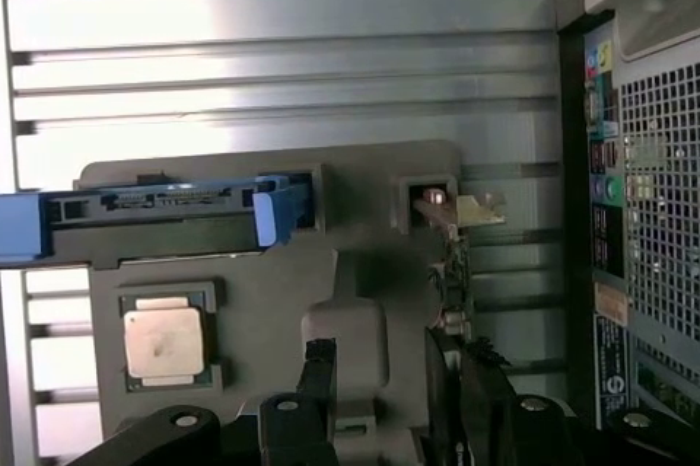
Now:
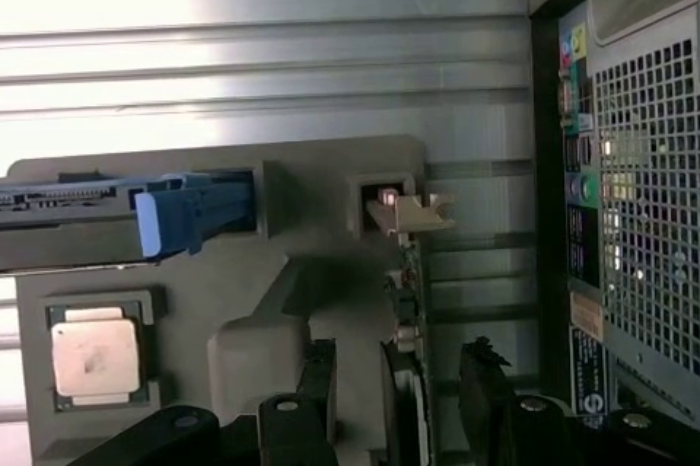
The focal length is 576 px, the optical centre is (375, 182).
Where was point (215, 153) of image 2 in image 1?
[270, 156]
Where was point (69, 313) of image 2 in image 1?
[139, 302]
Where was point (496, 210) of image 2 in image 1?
[525, 208]
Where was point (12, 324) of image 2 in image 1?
[84, 312]
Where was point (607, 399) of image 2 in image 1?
[628, 380]
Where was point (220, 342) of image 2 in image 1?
[313, 321]
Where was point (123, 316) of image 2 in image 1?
[188, 305]
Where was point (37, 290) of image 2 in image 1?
[110, 281]
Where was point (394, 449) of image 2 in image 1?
[440, 423]
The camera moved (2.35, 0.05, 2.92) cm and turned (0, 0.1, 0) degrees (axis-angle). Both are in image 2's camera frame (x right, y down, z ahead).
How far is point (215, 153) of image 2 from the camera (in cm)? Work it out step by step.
Same point in image 1: (270, 156)
Lens distortion: small
Corrected for the turn = (270, 156) rotated by (0, -0.1, 0) degrees = (269, 156)
Disparity in x = 269 - 215 = 54 px
Pixels from centre = 269 - 375 = -106 px
Depth = (focal length · move right - pixels from centre · move ahead) / disparity = (576 · 2.35 - (-106) · 2.92) / 54 = (1353.6 - (-309.52)) / 54 = 1663.12 / 54 = 30.8 cm
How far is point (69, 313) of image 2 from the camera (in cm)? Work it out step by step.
Same point in image 1: (139, 302)
Lens distortion: small
Corrected for the turn = (139, 302) rotated by (0, -0.1, 0) degrees = (138, 302)
Disparity in x = 138 - 69 = 69 px
Pixels from centre = 138 - 375 = -237 px
Depth = (focal length · move right - pixels from centre · move ahead) / disparity = (576 · 2.35 - (-237) · 2.92) / 69 = (1353.6 - (-692.04)) / 69 = 2045.64 / 69 = 29.6 cm
